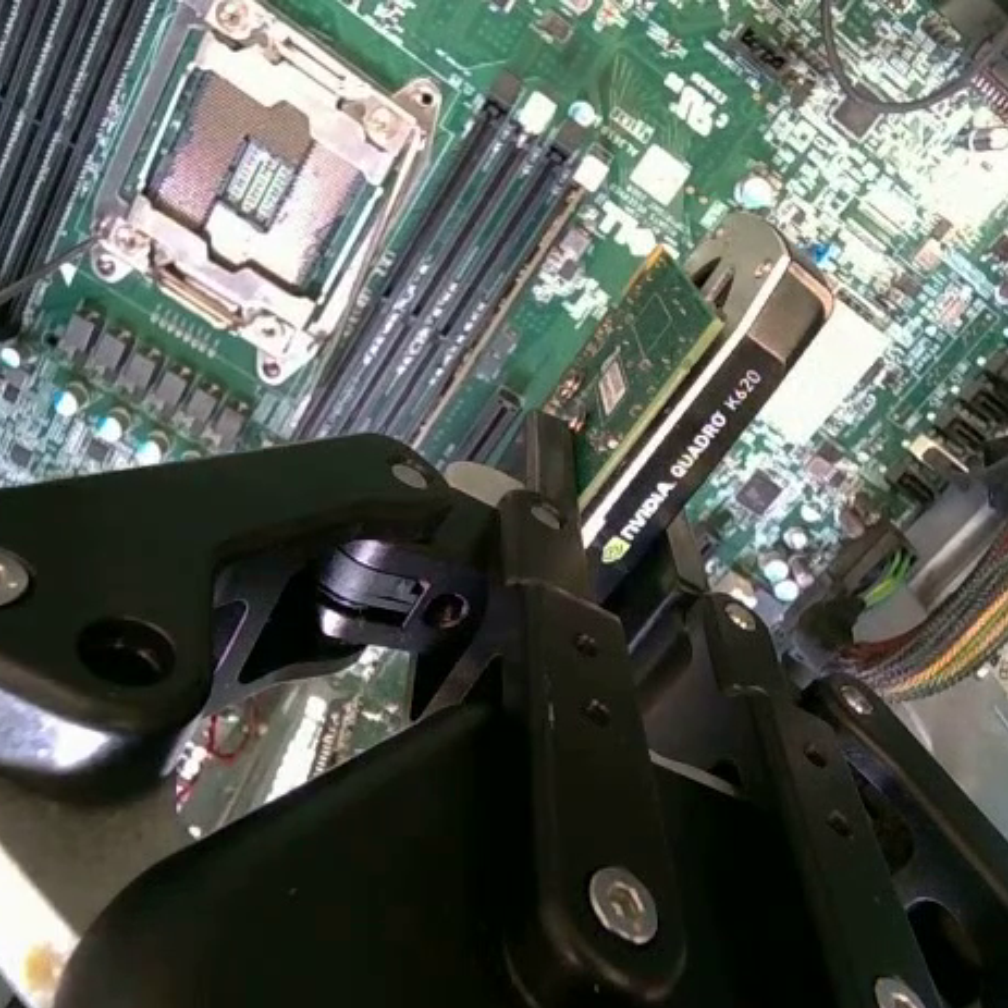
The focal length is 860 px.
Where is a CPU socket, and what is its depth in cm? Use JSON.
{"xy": [257, 212], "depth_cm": 25.0}
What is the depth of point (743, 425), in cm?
12.4
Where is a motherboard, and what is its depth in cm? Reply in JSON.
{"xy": [325, 218], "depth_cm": 25.0}
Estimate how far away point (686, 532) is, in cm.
14.3
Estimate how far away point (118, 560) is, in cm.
7.2
